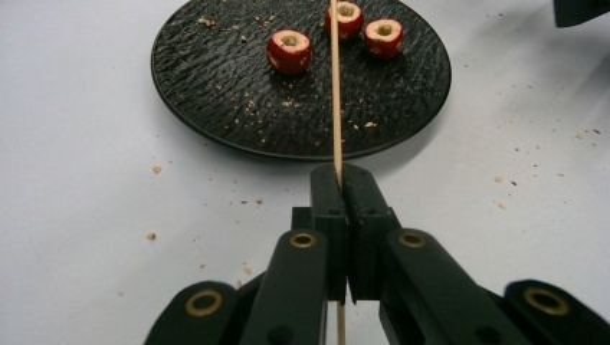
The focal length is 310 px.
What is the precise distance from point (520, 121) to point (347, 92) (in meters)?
0.127

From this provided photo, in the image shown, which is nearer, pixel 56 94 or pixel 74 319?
pixel 74 319

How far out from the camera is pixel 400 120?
191 millimetres

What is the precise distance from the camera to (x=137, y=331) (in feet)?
0.450

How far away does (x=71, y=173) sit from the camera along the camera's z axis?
180 mm

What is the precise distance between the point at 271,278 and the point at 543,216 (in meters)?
0.187

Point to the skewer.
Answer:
[334,86]

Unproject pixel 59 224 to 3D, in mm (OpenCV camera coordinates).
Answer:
(-129, 27, 162)

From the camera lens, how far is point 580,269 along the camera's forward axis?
16.3 centimetres

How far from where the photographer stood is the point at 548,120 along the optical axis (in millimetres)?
225

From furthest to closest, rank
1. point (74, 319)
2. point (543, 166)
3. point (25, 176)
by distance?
point (543, 166)
point (25, 176)
point (74, 319)

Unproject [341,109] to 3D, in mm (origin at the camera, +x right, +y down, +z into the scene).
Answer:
(24, -41, 204)

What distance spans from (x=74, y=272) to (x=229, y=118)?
0.111 m

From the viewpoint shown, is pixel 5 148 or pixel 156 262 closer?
pixel 156 262

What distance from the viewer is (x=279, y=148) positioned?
170 mm

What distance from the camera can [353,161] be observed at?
19.5 cm

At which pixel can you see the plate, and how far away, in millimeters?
(216, 92), 204 millimeters

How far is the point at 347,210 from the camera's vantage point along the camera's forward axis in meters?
0.089

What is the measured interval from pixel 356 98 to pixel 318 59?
0.161 feet
